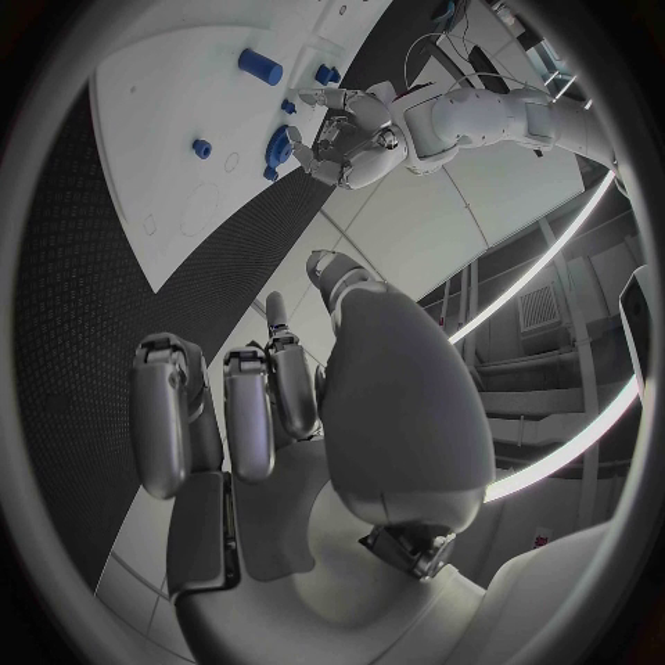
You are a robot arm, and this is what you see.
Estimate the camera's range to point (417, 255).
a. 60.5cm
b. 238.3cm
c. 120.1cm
c
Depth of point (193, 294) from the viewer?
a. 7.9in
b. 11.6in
b
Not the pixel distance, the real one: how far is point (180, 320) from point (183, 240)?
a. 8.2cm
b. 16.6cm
b
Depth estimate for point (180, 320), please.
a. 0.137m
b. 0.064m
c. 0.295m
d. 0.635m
c
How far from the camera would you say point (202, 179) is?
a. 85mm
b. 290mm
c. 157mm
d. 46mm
c
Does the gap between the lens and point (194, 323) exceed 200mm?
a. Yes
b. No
a
